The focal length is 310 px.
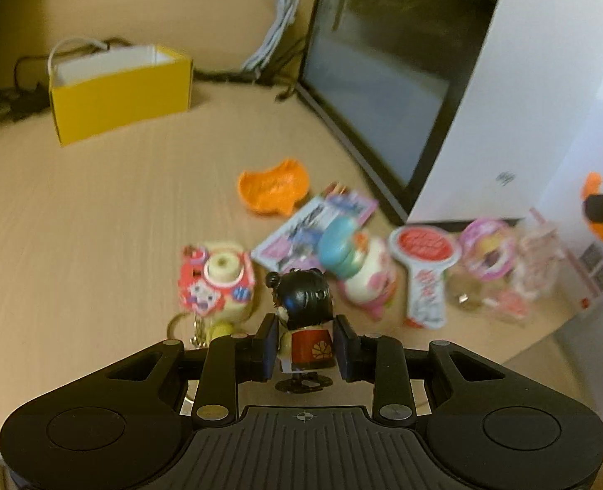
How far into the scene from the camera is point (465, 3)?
6.19 inches

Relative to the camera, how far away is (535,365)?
0.875 feet

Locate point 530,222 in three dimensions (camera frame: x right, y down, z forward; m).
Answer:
(0.306, -0.030, 0.332)

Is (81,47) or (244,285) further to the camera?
(81,47)

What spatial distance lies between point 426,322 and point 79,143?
0.46 meters

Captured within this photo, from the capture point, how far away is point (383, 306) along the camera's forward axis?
22.5 cm

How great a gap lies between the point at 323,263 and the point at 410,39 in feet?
0.75

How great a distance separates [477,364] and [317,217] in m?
0.19

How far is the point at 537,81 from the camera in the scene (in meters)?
0.19

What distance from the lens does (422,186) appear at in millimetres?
251

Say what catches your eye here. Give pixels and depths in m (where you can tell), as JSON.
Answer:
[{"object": "red-topped tag", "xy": [423, 272], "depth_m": 0.242}, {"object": "wooden desktop", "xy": [95, 222], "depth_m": 0.241}, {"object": "yellow box", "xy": [120, 91], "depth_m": 0.335}, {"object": "flat packet", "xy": [315, 226]}, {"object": "small black-haired doll keychain", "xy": [303, 305], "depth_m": 0.139}]

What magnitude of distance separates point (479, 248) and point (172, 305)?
0.874ft

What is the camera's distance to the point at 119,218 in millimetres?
249

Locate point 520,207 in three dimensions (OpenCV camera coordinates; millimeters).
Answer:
(269, -46, 312)

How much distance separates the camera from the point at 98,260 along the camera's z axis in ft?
0.70

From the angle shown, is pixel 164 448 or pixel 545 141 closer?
pixel 164 448

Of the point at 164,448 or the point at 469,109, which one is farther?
the point at 469,109

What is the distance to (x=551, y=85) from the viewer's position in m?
0.19
